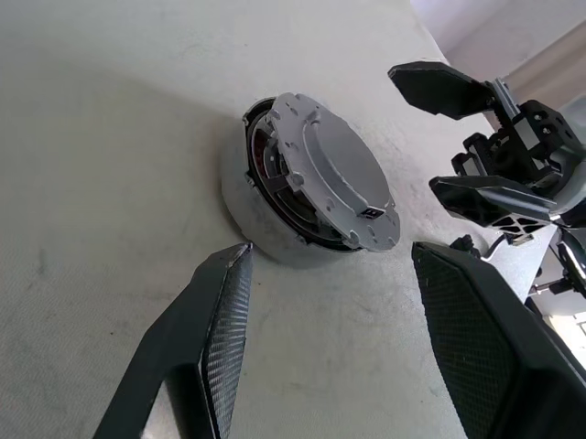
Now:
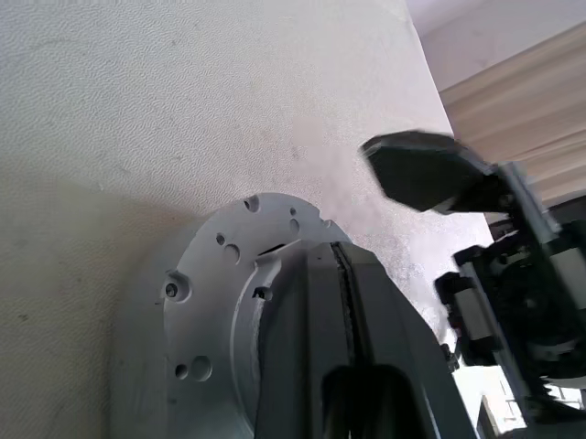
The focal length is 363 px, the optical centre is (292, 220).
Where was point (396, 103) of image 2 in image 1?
hidden
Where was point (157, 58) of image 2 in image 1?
[239, 52]
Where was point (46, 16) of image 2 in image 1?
[186, 35]
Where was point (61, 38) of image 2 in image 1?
[194, 44]
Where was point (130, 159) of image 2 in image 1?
[233, 99]
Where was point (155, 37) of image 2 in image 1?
[236, 42]
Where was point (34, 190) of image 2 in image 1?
[194, 107]
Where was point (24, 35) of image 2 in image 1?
[180, 43]
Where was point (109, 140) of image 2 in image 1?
[221, 90]
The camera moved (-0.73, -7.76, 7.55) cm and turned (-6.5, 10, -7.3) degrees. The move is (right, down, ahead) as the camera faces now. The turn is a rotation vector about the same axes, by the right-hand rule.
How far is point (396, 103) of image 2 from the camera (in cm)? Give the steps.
Same point in image 1: hidden, so can't triangulate
Depth by eye ≈ 33.9 cm
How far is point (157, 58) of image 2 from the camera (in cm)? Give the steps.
Same point in image 1: (239, 52)
Lens distortion: small
Without the rotation = (239, 52) rotated by (6.5, -10, 7.3) degrees = (194, -19)
Shift in y = -19 − 58 = -77 px
Pixels from centre = -19 − 220 = -239 px
Depth = (focal length × move down − pixels from centre × move ahead) ÷ shift = (363 × (-7.76) − (-239) × 7.55) ÷ (-77) = (-2816.88 − (-1804.45)) ÷ (-77) = -1012.43 ÷ (-77) = 13.1 cm
